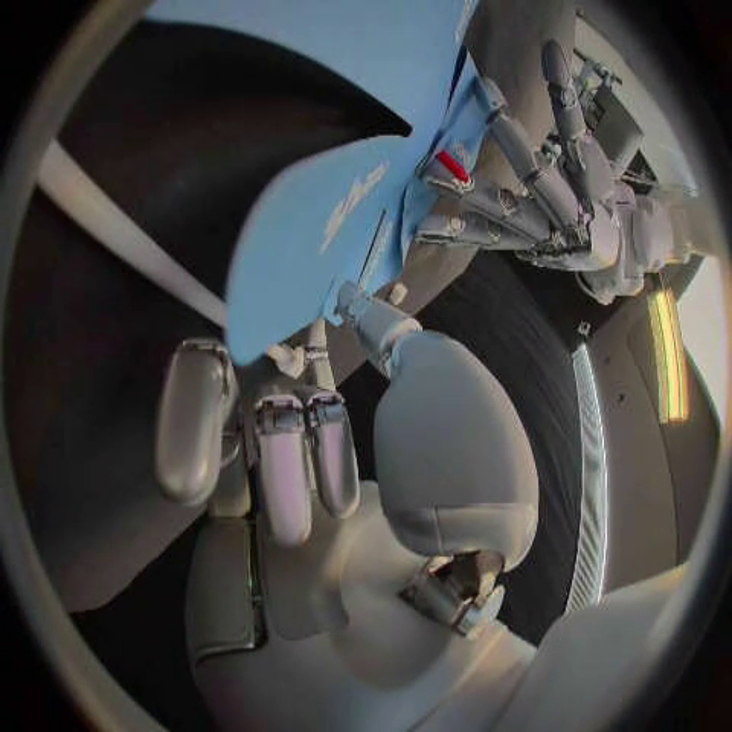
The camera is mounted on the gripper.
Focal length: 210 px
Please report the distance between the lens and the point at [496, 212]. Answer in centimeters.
~12 cm
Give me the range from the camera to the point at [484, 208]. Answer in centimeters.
~13 cm
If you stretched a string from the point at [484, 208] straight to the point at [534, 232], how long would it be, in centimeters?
~5 cm
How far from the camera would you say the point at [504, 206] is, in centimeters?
~12 cm
